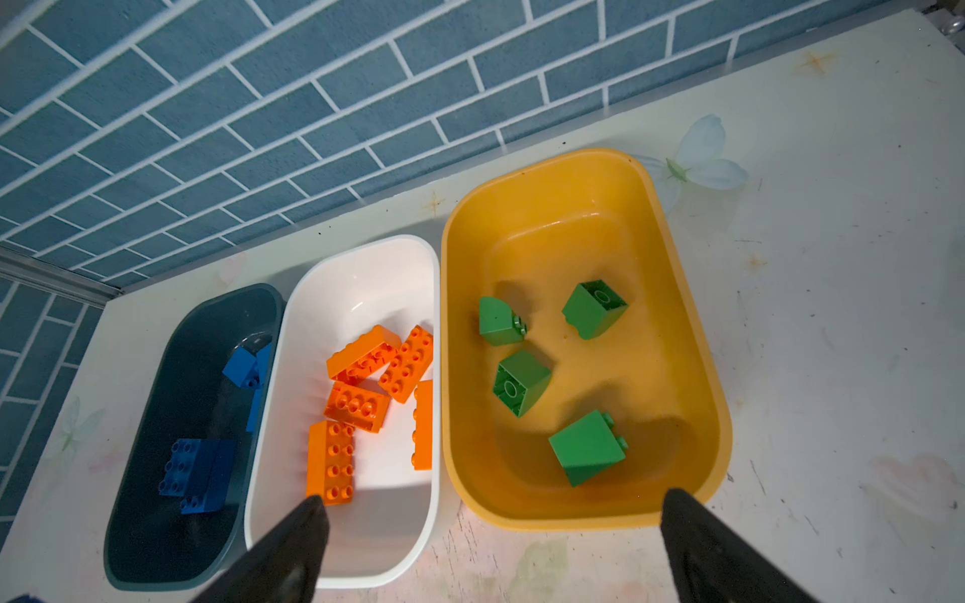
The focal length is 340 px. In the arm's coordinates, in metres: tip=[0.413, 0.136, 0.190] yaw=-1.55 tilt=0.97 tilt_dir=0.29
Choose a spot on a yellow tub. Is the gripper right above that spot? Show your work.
Yellow tub: at (564, 222)
Where the gripper would land: (575, 496)
Offset right in the picture ≈ 0.016 m (as if seen from straight overhead; perspective puts the point's pixel left of the landing spot)
Offset up in the picture ≈ 0.215 m
Picture right, in the arm's axes = (cos(yaw), sin(yaw)) = (cos(-1.55), sin(-1.55)) = (0.021, -1.000)
Picture up, in the arm's axes = (-sin(yaw), cos(yaw)) = (1.000, 0.021)
Move = offset right · picture right + offset up · picture up = 0.016 · (0.021, -1.000) + 0.215 · (1.000, 0.021) = (0.215, -0.011) m
Target = tip + move = (0.413, 0.136) + (0.215, -0.011) = (0.628, 0.125) m
Length of the move = √(0.215² + (-0.011)²) = 0.215 m
Lined up (within 0.02 m)? 0.215 ≥ 0.02, so no
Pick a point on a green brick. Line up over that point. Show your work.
Green brick: at (594, 306)
Where the gripper would land: (575, 496)
Offset right in the picture ≈ 0.032 m
Offset up in the picture ≈ 0.118 m
Picture right, in the arm's axes = (cos(yaw), sin(yaw)) = (cos(-1.55), sin(-1.55)) = (0.021, -1.000)
Picture up, in the arm's axes = (-sin(yaw), cos(yaw)) = (1.000, 0.021)
Move = offset right · picture right + offset up · picture up = 0.032 · (0.021, -1.000) + 0.118 · (1.000, 0.021) = (0.119, -0.030) m
Target = tip + move = (0.413, 0.136) + (0.119, -0.030) = (0.532, 0.106) m
Length of the move = √(0.119² + (-0.030)²) = 0.123 m
Lined up already (within 0.02 m)? 0.123 ≥ 0.02, so no
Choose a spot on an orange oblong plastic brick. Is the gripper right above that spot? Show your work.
Orange oblong plastic brick: at (367, 355)
Where the gripper would land: (575, 496)
Offset right in the picture ≈ -0.177 m
Offset up in the picture ≈ 0.113 m
Picture right, in the arm's axes = (cos(yaw), sin(yaw)) = (cos(-1.55), sin(-1.55)) = (0.021, -1.000)
Picture up, in the arm's axes = (-sin(yaw), cos(yaw)) = (1.000, 0.021)
Move = offset right · picture right + offset up · picture up = -0.177 · (0.021, -1.000) + 0.113 · (1.000, 0.021) = (0.109, 0.179) m
Target = tip + move = (0.413, 0.136) + (0.109, 0.179) = (0.522, 0.315) m
Length of the move = √(0.109² + 0.179²) = 0.210 m
Lined up (within 0.02 m)? 0.210 ≥ 0.02, so no
